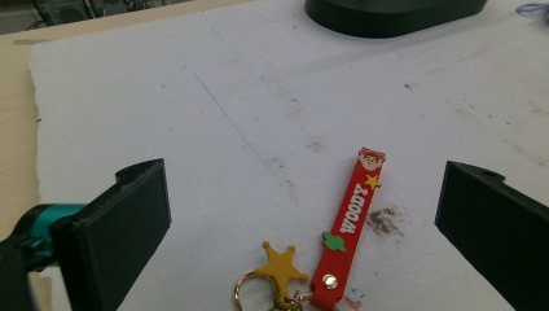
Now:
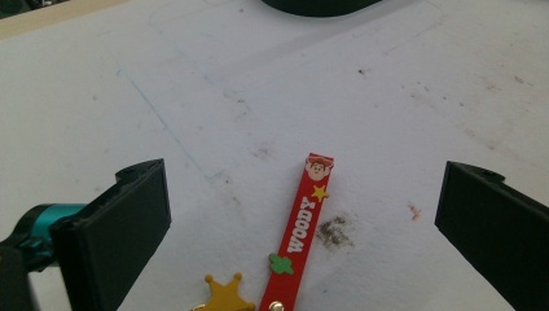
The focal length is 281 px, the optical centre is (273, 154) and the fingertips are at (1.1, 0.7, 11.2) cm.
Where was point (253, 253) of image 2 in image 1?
[305, 230]
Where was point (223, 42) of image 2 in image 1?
[278, 51]
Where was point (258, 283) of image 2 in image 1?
[310, 258]
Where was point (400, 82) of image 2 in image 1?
[446, 98]
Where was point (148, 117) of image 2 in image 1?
[209, 105]
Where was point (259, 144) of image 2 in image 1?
[312, 138]
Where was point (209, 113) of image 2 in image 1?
[265, 107]
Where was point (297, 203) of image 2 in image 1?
[350, 189]
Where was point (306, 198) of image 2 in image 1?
[359, 185]
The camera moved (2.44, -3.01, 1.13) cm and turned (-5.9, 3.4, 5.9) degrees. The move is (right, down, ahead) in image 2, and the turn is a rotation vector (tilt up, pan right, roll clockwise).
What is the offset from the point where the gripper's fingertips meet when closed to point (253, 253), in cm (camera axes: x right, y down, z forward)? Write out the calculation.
Same point in image 1: (305, 230)
Lens distortion: small
Corrected for the turn = (305, 230) rotated by (5.9, -3.4, -5.9) degrees = (294, 197)
Shift in y = 197 - 253 = -56 px
Pixels from centre = 197 - 154 = 43 px
Depth = (focal length * move down - pixels from centre * move ahead) / shift = (281 * (-3.01) - 43 * 1.13) / (-56) = (-845.81 - 48.59) / (-56) = -894.4 / (-56) = 16.0 cm
Right of the camera = (x - centre x) * depth / focal length = (253 - 273) * 16.0 / 281 = -1.1 cm
Down from the camera = (y - centre y) * depth / focal length = (253 - 154) * 16.0 / 281 = 5.6 cm
From the fingertips = (right, down, depth) - fingertips = (-1.1, 5.6, 16.0) - (1.1, 0.7, 11.2) = (-2.2, 4.9, 4.8) cm
Would the fingertips close on that exact spot? no
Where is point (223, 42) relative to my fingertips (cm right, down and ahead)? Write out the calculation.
Same point in image 1: (278, 51)
Lens distortion: small
Corrected for the turn = (278, 51) rotated by (5.9, -3.4, -5.9) degrees = (249, 17)
Shift in x = 249 - 223 = 26 px
Pixels from centre = 249 - 273 = -24 px
Depth = (focal length * move right - pixels from centre * move ahead) / shift = (281 * 2.44 - (-24) * 1.13) / 26 = (685.64 - (-27.12)) / 26 = 712.76 / 26 = 27.4 cm
Right of the camera = (x - centre x) * depth / focal length = (223 - 273) * 27.4 / 281 = -4.9 cm
Down from the camera = (y - centre y) * depth / focal length = (42 - 154) * 27.4 / 281 = -10.9 cm
From the fingertips = (right, down, depth) - fingertips = (-4.9, -10.9, 27.4) - (1.1, 0.7, 11.2) = (-6.0, -11.6, 16.2) cm
Would the fingertips close on that exact spot? no
